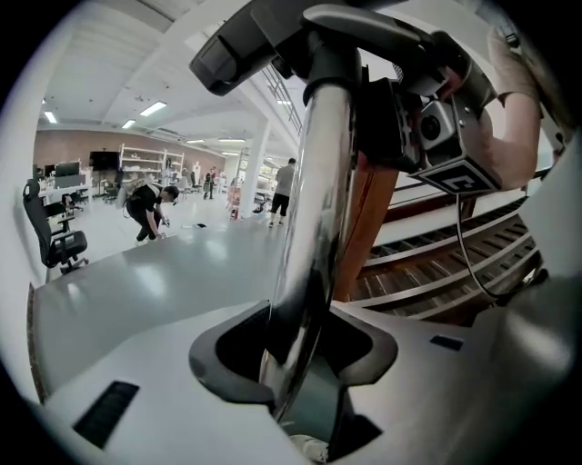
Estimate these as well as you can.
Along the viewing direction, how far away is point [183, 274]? About 3.5 feet.
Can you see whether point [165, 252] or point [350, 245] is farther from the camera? Point [165, 252] is the farther one.
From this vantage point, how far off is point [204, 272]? Maybe 3.9 feet.
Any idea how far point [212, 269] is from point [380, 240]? Best guess: 6.8 feet.
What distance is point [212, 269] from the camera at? Maybe 4.2 feet.
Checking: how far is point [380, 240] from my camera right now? 5.4 feet from the camera.
